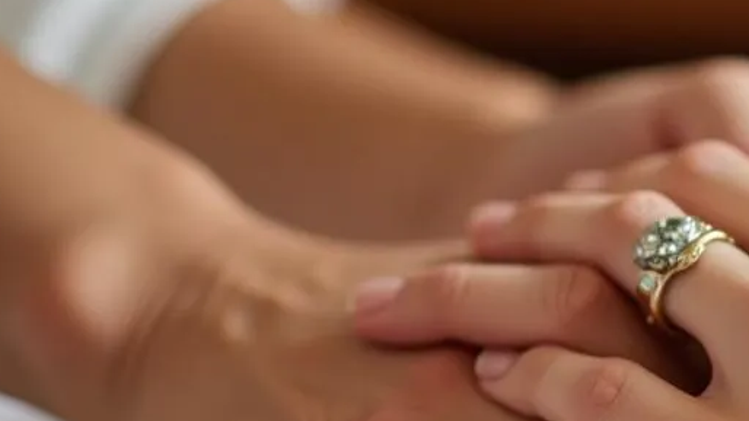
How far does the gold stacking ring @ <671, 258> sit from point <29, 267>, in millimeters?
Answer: 148 mm
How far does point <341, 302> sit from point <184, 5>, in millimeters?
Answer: 214 mm
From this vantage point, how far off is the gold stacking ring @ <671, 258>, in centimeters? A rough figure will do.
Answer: 61 cm
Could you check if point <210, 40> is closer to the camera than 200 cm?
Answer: Yes
